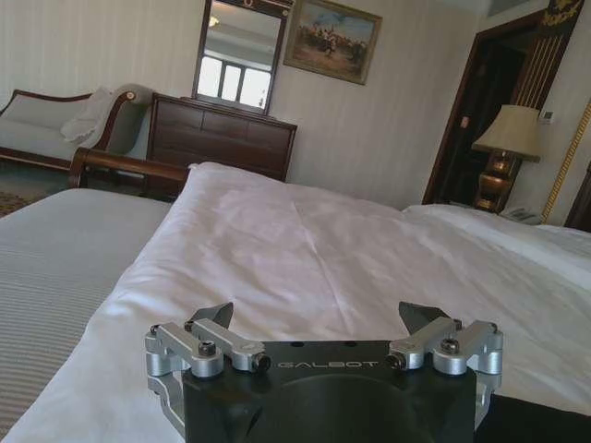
Prompt: For this image, determine the depth of the spot at <467, 234>.
Response: 139.2 cm

Prompt: For this image, determine the depth of the spot at <380, 246>.
Response: 91.5 cm

Prompt: For this image, determine the depth of the spot at <552, 258>.
Response: 110.3 cm

